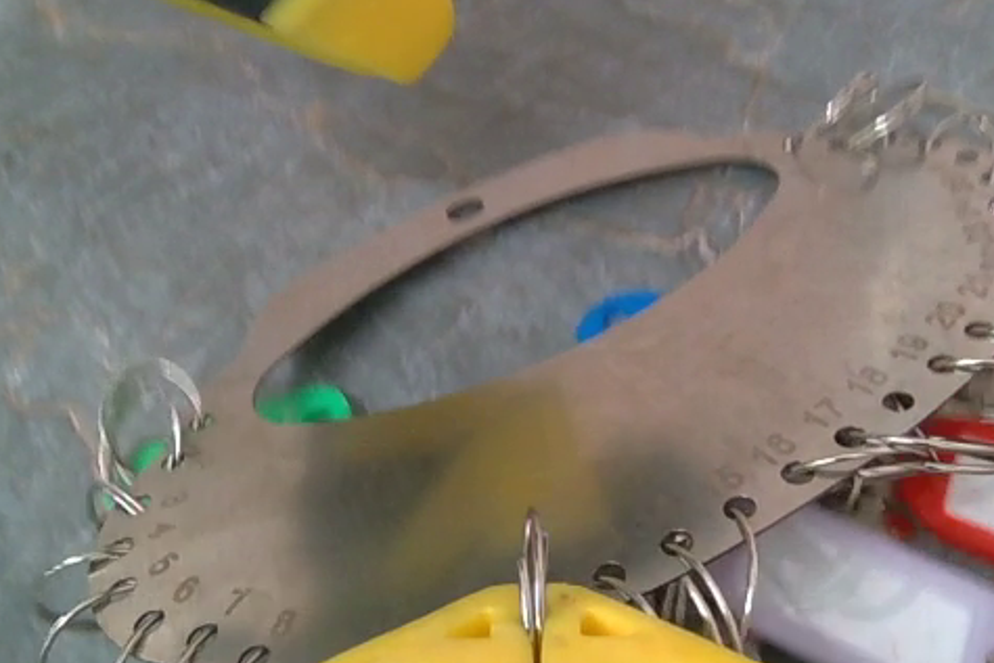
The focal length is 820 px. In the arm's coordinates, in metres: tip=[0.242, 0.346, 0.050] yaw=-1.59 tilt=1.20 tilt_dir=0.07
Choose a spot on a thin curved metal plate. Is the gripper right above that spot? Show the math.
Thin curved metal plate: at (306, 540)
Spot straight below the gripper: (547, 627)
Gap right in the image ≈ -0.037 m
Gap up in the image ≈ 0.019 m
Image right, in the arm's axes = (cos(yaw), sin(yaw)) = (cos(-1.59), sin(-1.59)) = (-0.019, -1.000)
Image up, in the arm's axes = (-sin(yaw), cos(yaw)) = (1.000, -0.019)
Move = gap right · image right + gap up · image up = -0.037 · (-0.019, -1.000) + 0.019 · (1.000, -0.019) = (0.020, 0.037) m
New position = tip + move = (0.242, 0.346) + (0.020, 0.037) = (0.262, 0.383) m
Distance to move = √(0.020² + 0.037²) = 0.042 m
Lined up (within 0.02 m)? 0.042 ≥ 0.02, so no
